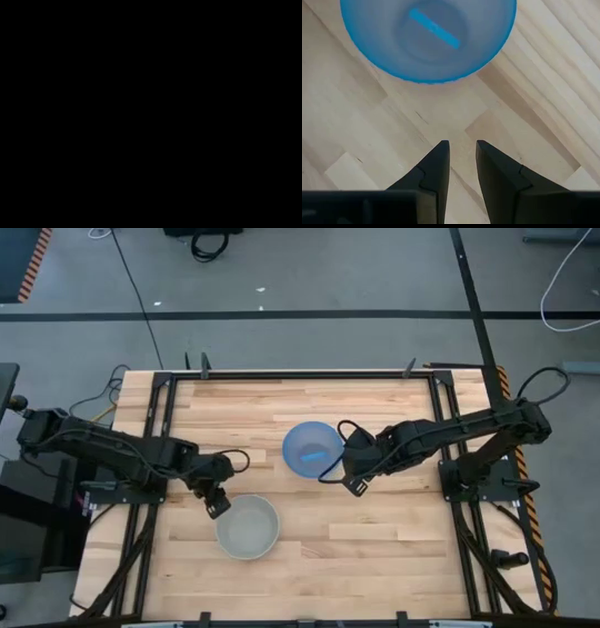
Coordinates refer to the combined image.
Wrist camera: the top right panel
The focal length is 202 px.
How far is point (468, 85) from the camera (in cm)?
27.7
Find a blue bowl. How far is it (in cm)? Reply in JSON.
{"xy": [429, 37], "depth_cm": 26.1}
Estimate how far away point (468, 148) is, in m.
0.28
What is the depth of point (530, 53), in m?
0.28
